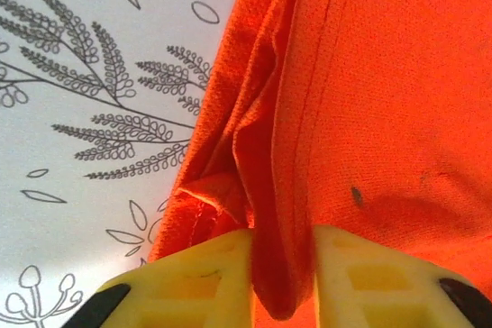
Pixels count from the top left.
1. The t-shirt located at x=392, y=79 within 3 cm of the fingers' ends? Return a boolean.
False
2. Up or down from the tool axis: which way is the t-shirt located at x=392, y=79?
Up
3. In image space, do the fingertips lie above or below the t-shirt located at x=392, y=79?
Below
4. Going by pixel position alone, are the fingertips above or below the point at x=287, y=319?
Above
